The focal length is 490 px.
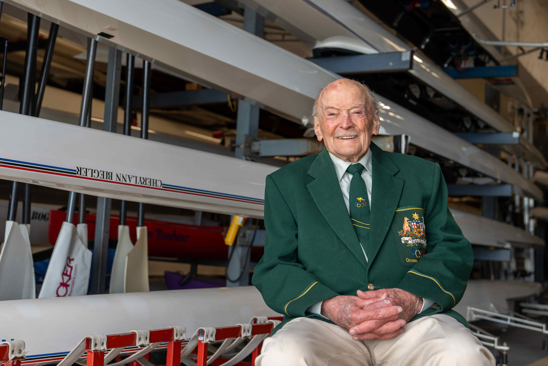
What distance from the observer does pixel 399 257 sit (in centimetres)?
141

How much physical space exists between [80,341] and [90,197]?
14.0 ft

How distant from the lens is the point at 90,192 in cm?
223

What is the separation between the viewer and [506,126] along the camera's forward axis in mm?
5215

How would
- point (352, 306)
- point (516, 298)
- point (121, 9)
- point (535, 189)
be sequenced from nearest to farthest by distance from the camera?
point (352, 306)
point (121, 9)
point (516, 298)
point (535, 189)

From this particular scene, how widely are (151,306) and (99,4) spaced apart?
1309 mm

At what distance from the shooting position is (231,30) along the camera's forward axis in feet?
8.48

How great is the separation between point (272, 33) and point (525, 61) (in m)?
4.39

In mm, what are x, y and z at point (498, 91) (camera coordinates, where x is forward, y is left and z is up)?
(6277, -2867, 1162)

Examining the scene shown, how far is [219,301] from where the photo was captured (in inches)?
98.3

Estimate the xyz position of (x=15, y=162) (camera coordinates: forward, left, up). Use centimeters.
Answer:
(185, 98, 8)

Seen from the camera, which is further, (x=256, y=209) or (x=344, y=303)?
(x=256, y=209)

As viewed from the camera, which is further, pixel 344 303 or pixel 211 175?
pixel 211 175

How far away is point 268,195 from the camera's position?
1.51 m

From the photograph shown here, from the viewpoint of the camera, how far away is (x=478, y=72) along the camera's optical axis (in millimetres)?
4684

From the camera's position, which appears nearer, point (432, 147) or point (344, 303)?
point (344, 303)

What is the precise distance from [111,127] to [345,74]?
1553 mm

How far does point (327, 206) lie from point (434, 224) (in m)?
0.34

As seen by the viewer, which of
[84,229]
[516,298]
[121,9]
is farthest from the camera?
[516,298]

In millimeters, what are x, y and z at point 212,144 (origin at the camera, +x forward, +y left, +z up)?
(5422, 680, 422)

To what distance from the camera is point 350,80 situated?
1507 mm

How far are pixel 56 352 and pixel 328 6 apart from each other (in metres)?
2.34

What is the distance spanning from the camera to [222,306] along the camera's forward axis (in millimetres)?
2484
